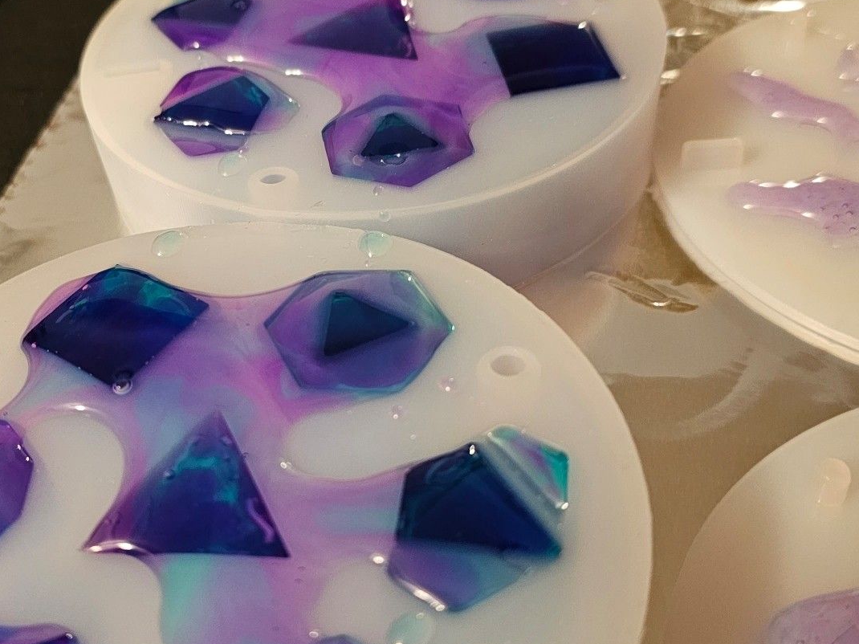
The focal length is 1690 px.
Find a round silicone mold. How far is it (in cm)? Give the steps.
Location: (384, 84)
Edges: (80, 79), (658, 84)
Size in pixels = sqrt((658 - 80)**2 + (84 - 79)**2) = 578 px
True size ~ 9.4 cm
Depth = focal length * true size / size in pixels = 1690 * 9.4 / 578 = 27.5 cm
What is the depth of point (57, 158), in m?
0.318
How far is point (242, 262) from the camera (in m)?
0.250
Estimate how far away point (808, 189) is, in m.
0.269
